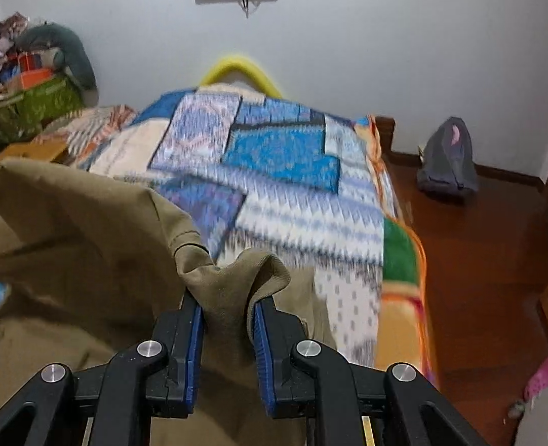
So how far away from us is the wooden floor located at (x=481, y=242) in this picture, in centimeters? A rough figure will do. Tell me briefly. 124 cm or so.
Pixel (x=156, y=13) is how far from the wooden floor located at (x=481, y=242), in centimeters? A rough figure will do. Tell me briefly. Around 196 cm.
distance camera pixel (x=229, y=324)
I need it in centimeters. A rough figure will do. Tell me briefly. Approximately 11 cm.
Check if pixel (x=452, y=87) is closer to camera than pixel (x=11, y=378). Yes or no? no
How far would I have to move to get from pixel (x=11, y=378) to pixel (x=381, y=40) in a straight line, in centimeters? A rough figure will do. Tell me briefly. Best guess: 170 cm.
